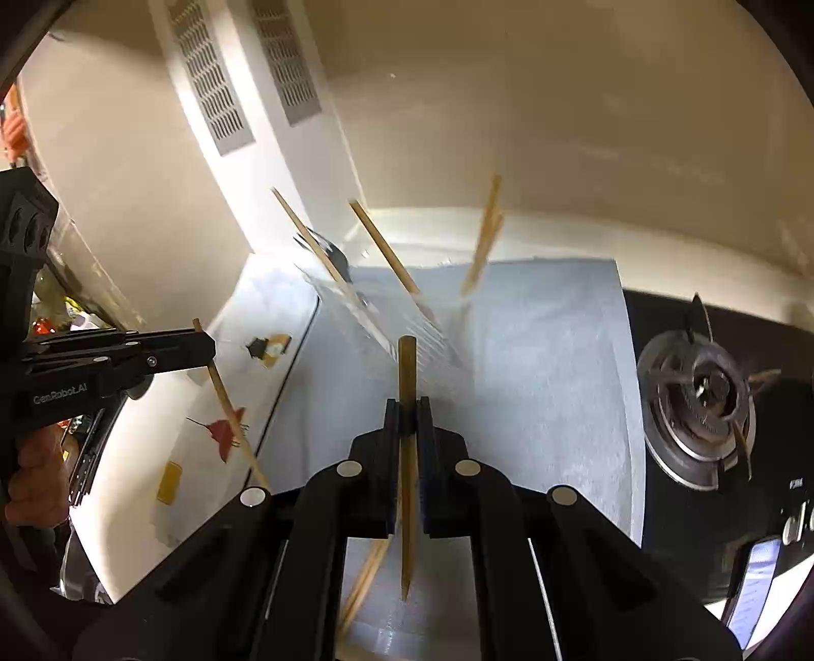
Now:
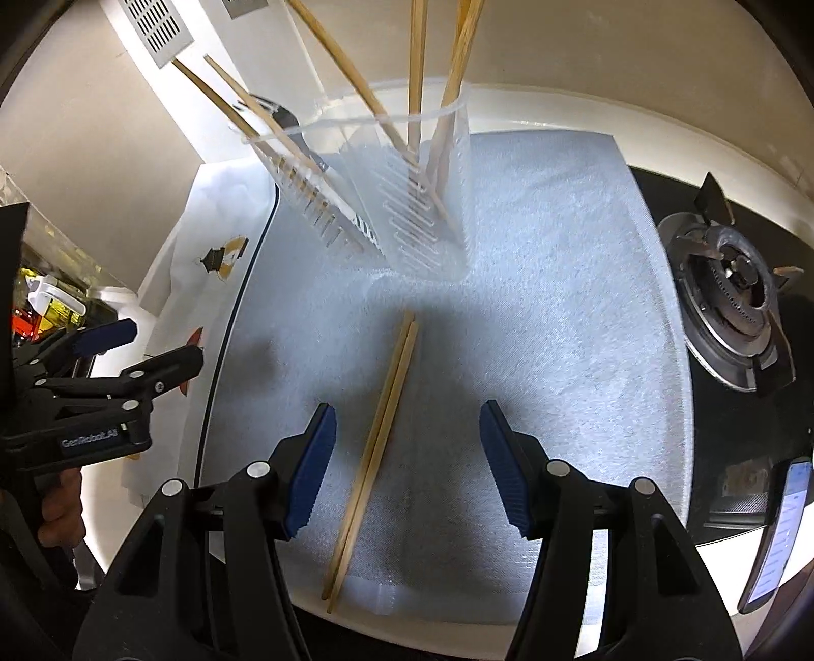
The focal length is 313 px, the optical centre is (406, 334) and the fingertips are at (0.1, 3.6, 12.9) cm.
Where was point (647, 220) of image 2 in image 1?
[628, 354]
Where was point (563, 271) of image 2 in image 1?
[551, 400]
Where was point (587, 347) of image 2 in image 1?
[562, 462]
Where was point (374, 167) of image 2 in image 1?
[406, 314]
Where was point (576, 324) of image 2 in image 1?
[556, 443]
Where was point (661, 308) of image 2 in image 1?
[625, 434]
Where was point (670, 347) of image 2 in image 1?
[627, 466]
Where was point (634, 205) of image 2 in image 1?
[619, 341]
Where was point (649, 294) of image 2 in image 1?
[617, 422]
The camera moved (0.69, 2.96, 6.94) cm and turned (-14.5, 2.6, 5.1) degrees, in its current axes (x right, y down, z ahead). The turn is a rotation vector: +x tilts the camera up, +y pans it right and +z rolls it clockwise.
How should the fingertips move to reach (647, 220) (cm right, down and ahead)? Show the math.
In image 1: (628, 354)
Lens distortion: too large to triangulate
Depth by eye: about 19.1 cm
Right of the camera: about 20.1 cm
Down from the camera: about -9.5 cm
Offset = (right, down, depth) - fingertips = (20.1, -9.5, 19.1) - (0.1, 3.6, 12.9) = (20.0, -13.1, 6.2) cm
Between the fingers? no
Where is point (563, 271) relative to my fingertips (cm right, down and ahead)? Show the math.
In image 1: (551, 400)
Lens distortion: too large to triangulate
Depth by eye: about 22.4 cm
Right of the camera: about 12.5 cm
Down from the camera: about -5.0 cm
Offset = (right, down, depth) - fingertips = (12.5, -5.0, 22.4) - (0.1, 3.6, 12.9) = (12.4, -8.6, 9.5) cm
Between the fingers? no
